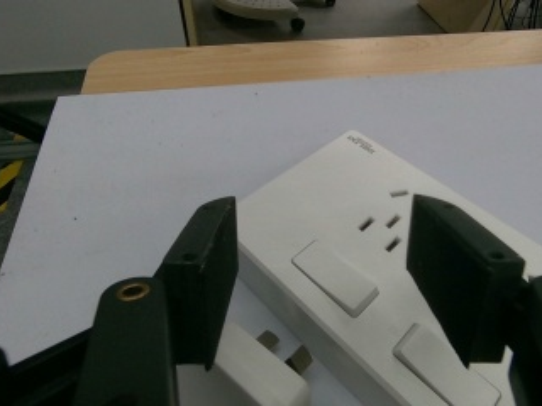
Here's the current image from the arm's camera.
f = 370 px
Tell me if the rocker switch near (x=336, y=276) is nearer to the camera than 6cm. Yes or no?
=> No.
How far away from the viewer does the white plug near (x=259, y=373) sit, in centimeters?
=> 9.8cm.
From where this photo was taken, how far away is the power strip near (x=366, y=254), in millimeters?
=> 134mm.
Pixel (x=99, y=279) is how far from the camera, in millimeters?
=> 154mm.
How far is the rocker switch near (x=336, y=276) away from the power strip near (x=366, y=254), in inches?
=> 0.6in.
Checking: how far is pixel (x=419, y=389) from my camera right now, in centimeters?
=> 10.5cm.
